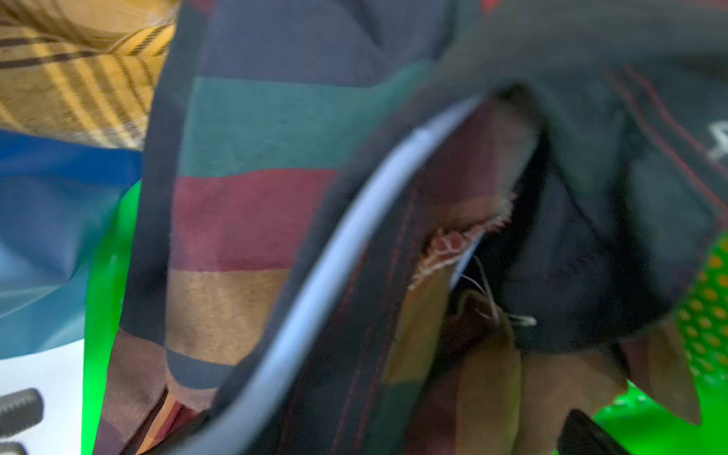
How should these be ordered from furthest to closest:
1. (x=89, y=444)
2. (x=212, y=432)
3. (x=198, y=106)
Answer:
(x=89, y=444)
(x=198, y=106)
(x=212, y=432)

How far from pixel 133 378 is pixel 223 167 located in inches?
6.73

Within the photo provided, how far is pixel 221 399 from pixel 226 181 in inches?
2.62

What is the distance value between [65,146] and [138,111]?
0.06m

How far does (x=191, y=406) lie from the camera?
5.84 inches

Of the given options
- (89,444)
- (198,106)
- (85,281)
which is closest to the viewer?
(198,106)

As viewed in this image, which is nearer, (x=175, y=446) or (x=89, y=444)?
(x=175, y=446)

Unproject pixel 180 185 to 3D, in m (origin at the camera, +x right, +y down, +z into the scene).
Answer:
(-0.065, -0.014, 0.128)

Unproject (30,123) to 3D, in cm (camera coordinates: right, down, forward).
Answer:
(-16.9, -4.9, 18.7)

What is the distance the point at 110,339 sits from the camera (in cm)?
23.8

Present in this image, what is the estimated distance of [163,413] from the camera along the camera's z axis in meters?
0.21

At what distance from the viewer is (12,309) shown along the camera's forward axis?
216 mm

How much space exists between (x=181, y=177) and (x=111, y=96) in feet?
0.37

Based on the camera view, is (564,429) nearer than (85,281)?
Yes

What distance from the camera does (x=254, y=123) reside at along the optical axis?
11.6 centimetres

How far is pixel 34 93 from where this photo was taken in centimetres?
18.0

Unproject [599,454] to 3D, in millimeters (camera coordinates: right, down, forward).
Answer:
(52, 47, 71)

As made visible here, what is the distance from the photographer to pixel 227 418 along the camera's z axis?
2.98 inches

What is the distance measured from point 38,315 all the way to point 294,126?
9.49 inches

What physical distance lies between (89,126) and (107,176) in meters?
0.06

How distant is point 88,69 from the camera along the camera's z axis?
186mm

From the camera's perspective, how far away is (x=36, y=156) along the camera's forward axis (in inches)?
8.63
